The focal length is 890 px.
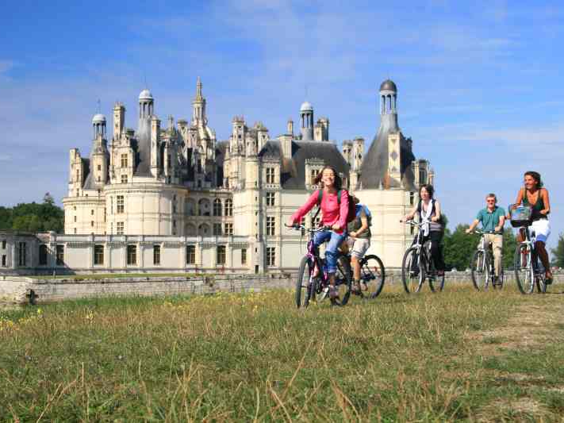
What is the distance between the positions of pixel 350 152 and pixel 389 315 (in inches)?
2277

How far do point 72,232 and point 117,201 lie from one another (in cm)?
806

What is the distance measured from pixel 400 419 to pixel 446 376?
4.06ft

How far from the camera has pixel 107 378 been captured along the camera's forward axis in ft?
21.5

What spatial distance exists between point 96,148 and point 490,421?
66.5 m

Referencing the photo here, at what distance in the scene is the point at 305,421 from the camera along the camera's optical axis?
520 cm

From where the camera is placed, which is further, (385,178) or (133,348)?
(385,178)

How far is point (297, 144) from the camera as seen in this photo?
64816mm

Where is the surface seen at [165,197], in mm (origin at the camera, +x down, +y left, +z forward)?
(-1016, 8294, 63600)

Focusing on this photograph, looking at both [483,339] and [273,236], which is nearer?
[483,339]

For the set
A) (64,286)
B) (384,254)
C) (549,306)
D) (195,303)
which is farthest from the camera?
(384,254)

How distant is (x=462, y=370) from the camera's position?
21.5ft

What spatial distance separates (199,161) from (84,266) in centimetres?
1461

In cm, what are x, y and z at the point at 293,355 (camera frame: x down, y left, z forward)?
(117, -10, 723)

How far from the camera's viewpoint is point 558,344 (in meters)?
7.76

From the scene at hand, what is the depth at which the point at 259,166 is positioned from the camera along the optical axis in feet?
204

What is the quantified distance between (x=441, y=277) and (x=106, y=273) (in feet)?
150

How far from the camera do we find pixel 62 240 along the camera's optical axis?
5864 cm

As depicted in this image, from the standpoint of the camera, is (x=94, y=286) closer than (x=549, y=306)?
No

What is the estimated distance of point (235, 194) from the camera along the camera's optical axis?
65.6 meters

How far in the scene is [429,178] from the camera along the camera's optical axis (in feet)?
206

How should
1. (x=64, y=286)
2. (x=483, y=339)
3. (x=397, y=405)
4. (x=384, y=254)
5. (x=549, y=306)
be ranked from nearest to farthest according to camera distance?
(x=397, y=405) → (x=483, y=339) → (x=549, y=306) → (x=64, y=286) → (x=384, y=254)

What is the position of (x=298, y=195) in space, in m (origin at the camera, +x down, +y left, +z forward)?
(-1.13, -1.18, 63.44)
